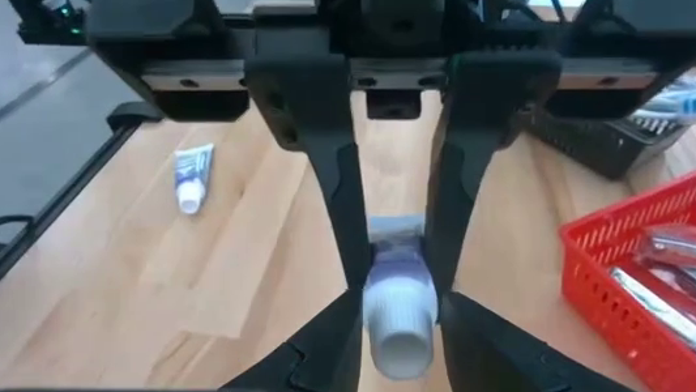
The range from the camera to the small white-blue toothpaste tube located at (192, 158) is three hundred eighty-four millimetres.
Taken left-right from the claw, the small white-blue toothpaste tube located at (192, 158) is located one hundred seventy-two millimetres to the left.
